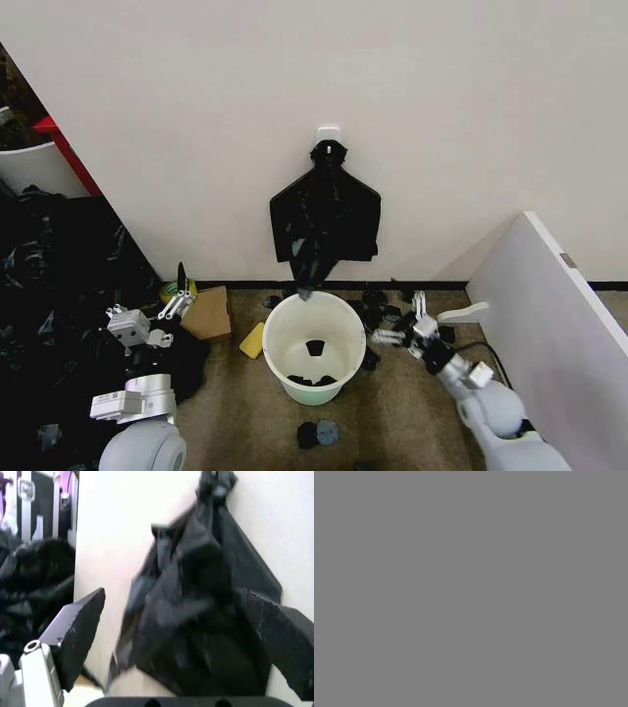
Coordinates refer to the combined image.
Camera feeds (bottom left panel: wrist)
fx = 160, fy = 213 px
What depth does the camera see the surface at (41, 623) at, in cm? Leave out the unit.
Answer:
69.1
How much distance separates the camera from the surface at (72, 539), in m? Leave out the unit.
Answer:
1.049
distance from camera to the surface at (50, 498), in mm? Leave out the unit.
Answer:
943
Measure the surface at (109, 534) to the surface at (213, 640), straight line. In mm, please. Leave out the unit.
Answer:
448
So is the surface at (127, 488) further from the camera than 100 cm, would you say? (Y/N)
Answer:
N
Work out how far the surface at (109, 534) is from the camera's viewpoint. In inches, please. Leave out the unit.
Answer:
22.9
